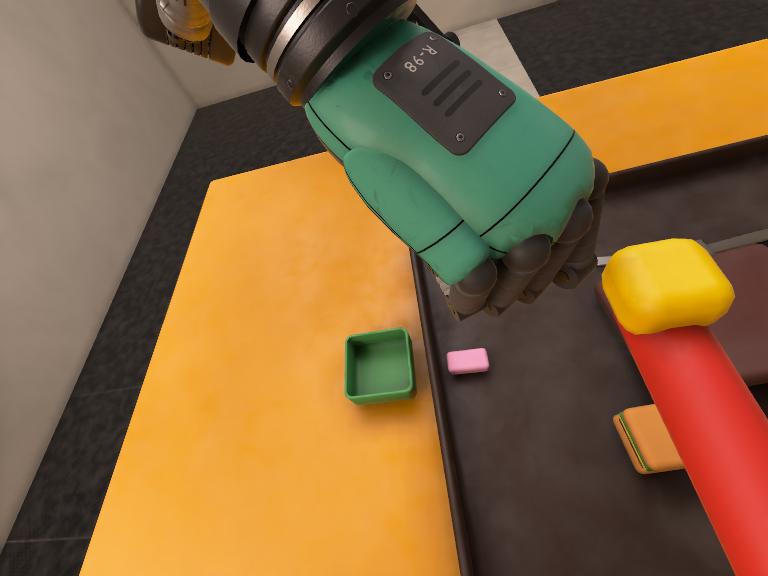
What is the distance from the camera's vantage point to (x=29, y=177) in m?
1.46

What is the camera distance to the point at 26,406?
1.31 meters

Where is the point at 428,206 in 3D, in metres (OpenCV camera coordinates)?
(0.015, -0.027, 0.113)

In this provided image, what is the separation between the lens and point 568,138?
0.12m

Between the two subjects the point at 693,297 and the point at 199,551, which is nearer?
the point at 693,297

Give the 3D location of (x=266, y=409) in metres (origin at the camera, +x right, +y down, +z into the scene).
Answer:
(-0.132, 0.137, 0.389)

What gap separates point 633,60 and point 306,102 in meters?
2.31

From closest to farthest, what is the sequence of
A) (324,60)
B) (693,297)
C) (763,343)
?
(324,60) < (693,297) < (763,343)

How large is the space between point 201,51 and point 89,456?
1.56 meters

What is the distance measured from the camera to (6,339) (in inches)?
50.66

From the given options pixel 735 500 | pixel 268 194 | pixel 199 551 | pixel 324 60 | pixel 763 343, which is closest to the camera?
pixel 324 60

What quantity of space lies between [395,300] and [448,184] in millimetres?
314

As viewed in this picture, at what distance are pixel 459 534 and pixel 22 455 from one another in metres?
1.77

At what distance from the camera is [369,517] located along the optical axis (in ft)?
1.02

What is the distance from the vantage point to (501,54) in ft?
6.66

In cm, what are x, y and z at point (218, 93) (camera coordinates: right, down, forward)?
(-123.4, -145.1, 257.3)

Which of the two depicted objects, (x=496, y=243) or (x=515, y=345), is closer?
(x=496, y=243)

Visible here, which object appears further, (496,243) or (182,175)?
(182,175)

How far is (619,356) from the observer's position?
0.32 meters

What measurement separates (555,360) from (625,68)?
2.07 meters

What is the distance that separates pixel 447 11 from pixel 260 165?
1.56 meters

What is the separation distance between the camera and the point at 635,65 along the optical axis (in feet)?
5.57

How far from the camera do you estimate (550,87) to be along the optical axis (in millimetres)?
1767
